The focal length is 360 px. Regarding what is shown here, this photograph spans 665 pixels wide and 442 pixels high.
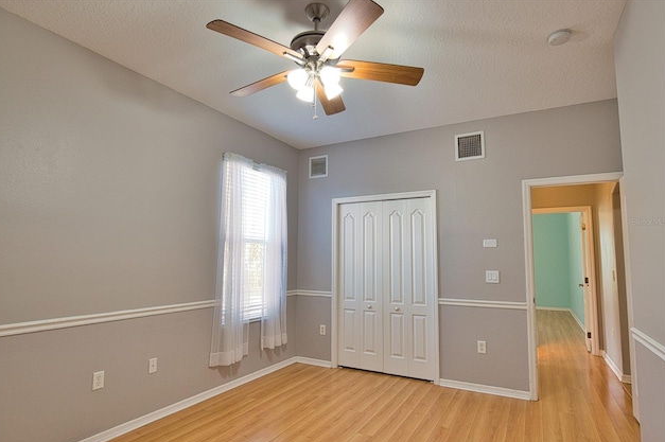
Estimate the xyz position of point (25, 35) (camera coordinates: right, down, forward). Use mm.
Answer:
(-1990, -1205, 2347)

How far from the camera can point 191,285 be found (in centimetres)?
341

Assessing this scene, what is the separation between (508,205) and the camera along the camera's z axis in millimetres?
3802

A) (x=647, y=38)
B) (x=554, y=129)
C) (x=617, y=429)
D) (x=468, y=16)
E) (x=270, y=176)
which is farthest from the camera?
(x=270, y=176)

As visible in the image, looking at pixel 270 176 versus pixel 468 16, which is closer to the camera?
pixel 468 16

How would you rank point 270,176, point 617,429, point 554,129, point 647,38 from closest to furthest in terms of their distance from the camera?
point 647,38, point 617,429, point 554,129, point 270,176

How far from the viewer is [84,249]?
8.52ft

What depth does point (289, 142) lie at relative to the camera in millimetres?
4834

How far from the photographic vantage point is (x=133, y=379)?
9.40 feet

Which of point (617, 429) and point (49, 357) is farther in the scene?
point (617, 429)

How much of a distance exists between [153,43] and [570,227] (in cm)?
935

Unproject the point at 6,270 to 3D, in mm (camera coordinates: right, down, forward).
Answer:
(-1986, 304, 2202)

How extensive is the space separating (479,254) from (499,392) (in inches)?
54.8

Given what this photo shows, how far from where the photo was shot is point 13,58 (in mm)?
2286

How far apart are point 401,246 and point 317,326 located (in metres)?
1.53

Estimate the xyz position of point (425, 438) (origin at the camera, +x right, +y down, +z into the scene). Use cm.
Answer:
(71, 165, 276)

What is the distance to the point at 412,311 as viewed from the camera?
4216mm

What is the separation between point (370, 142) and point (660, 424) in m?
3.63

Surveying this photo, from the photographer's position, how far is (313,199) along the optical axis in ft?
16.3

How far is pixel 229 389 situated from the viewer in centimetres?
373

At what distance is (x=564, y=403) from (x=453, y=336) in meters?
1.11

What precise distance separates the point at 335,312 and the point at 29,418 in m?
3.08

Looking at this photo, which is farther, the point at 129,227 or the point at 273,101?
the point at 273,101
